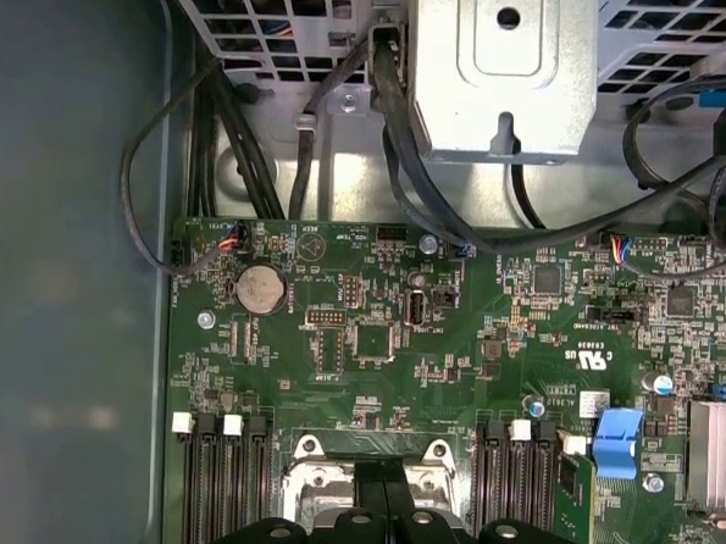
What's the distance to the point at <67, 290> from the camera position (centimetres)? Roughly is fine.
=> 14cm
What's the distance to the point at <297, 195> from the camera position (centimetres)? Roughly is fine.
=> 22cm
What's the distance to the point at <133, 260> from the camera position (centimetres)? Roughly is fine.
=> 18cm
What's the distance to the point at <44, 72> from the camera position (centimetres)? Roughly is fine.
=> 13cm
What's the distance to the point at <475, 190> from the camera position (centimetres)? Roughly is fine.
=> 22cm
